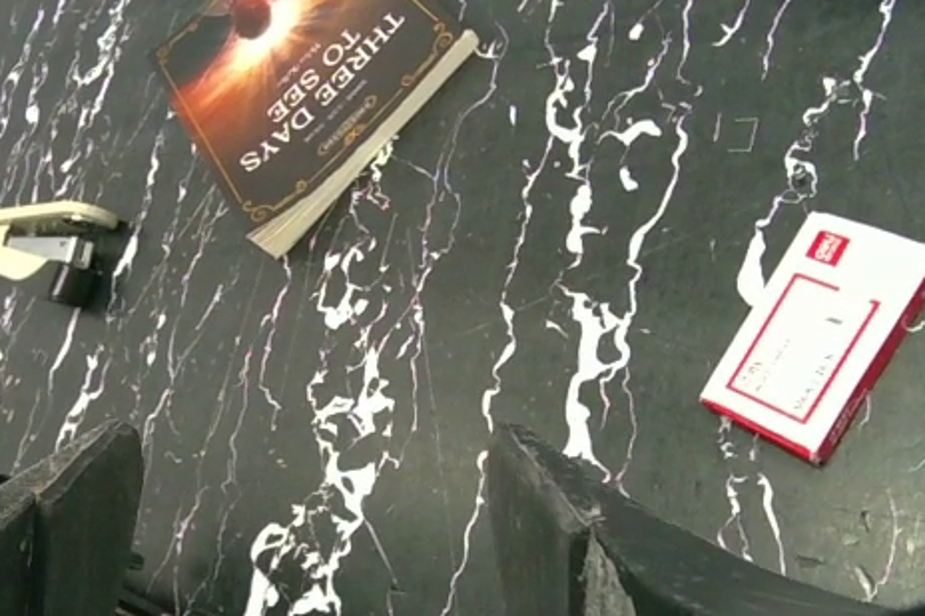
Q: gripper aperture needed for the box, in meters? Digits only.
A: 0.040
Q: Which of these is closer to the viewer: the book located at (x=319, y=44) or the box?
A: box
Q: Need the box's length. (Unit: meters) Digits only.
A: 0.070
